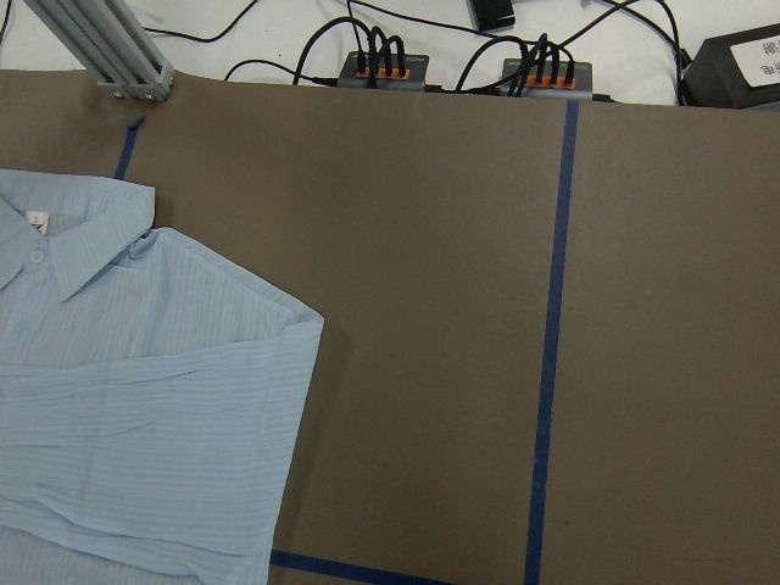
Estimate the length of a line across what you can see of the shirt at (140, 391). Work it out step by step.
Real size ≈ 26.8 cm
Edge pixels: (115, 561), (164, 228)
Apparent size = √((164 - 115)² + (561 - 228)²) = 337 px
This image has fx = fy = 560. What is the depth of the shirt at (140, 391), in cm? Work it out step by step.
Depth = focal length × real size / apparent size = 560 × 26.8 / 337 = 44.5 cm
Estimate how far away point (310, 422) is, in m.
0.436
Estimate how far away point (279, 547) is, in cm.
41.0
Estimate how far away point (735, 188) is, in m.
0.450
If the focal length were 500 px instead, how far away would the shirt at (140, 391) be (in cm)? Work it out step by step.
Depth = focal length × real size / apparent size = 500 × 26.8 / 337 = 39.8 cm
